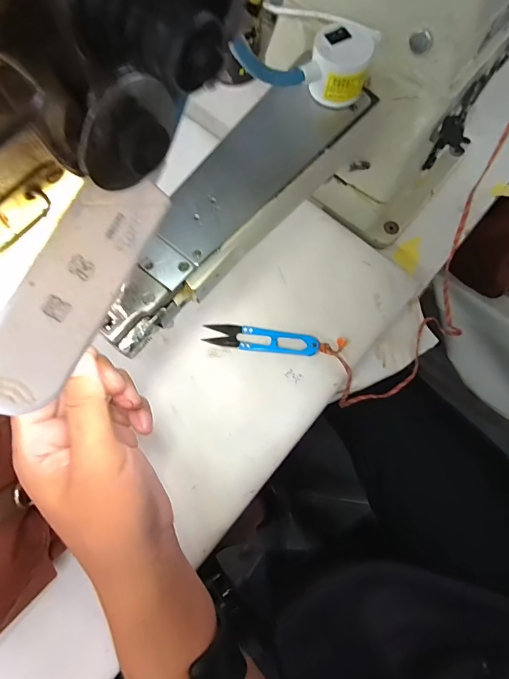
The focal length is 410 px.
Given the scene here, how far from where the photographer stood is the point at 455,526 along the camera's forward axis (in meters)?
0.46

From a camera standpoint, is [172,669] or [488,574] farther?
[488,574]

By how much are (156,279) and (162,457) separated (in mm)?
168

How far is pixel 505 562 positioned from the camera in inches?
16.73

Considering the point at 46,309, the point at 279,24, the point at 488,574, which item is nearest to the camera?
the point at 46,309

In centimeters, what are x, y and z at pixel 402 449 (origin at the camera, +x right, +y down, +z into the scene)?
(18.1, 13.5, 49.8)

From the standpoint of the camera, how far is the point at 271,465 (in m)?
0.34

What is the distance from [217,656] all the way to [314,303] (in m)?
0.28

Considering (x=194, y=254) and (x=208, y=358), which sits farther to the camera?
(x=208, y=358)

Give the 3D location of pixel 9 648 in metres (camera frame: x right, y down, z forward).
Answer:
(-0.187, 0.236, 0.310)

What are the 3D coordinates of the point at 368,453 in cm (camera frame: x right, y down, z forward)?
(14.5, 14.4, 51.5)

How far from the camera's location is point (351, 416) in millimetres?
527

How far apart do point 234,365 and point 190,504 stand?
121 mm

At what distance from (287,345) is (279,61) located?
0.23 meters

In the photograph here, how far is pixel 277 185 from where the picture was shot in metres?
0.26

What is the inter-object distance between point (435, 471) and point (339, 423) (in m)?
0.13

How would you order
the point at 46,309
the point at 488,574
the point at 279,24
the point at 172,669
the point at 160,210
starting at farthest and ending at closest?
the point at 488,574, the point at 279,24, the point at 172,669, the point at 160,210, the point at 46,309

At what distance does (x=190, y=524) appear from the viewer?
0.33 metres

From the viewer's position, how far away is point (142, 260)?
24.0cm

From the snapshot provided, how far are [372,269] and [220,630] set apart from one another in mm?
310

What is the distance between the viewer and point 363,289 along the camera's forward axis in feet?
1.24

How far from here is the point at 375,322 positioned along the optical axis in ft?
1.22

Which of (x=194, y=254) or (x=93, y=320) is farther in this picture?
(x=194, y=254)
